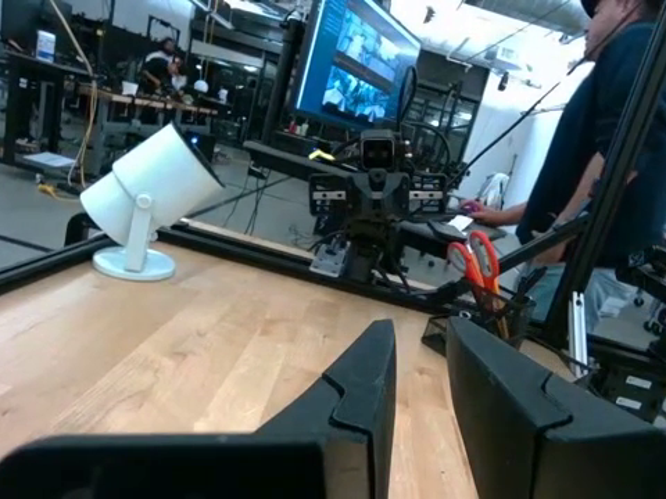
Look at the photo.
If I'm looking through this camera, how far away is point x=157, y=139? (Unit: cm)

58.3

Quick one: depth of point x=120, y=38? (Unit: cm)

414.5

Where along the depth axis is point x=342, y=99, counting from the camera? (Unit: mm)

1475

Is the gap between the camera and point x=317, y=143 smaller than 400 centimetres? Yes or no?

Yes.

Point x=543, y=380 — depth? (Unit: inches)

2.7

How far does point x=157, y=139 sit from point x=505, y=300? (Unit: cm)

50.5

